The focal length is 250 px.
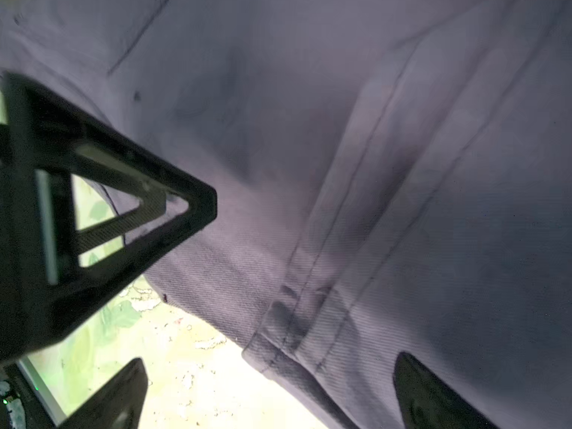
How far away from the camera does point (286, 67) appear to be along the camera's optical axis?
147mm

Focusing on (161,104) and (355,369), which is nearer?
(355,369)

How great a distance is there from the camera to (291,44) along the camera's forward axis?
0.479ft

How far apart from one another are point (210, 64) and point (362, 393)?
0.666ft

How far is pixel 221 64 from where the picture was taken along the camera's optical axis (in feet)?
0.53

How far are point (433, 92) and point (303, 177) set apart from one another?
0.229 feet

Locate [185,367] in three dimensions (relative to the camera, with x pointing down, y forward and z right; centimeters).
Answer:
(10.7, 18.1, -7.6)

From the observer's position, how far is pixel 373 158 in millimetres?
132

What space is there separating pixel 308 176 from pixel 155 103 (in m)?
0.12

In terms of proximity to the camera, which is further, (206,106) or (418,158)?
(206,106)

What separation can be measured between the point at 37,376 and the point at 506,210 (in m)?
0.41

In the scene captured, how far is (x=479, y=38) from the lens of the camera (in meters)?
0.12

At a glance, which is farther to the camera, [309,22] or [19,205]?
[309,22]

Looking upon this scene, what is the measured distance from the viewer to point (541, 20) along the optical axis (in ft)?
0.37

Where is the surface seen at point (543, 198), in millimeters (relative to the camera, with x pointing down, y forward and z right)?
(-6, 115, 107)

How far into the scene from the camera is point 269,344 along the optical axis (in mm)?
155

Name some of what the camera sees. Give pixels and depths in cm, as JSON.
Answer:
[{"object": "trousers", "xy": [447, 184], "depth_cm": 12.4}]

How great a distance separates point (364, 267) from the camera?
0.453 ft
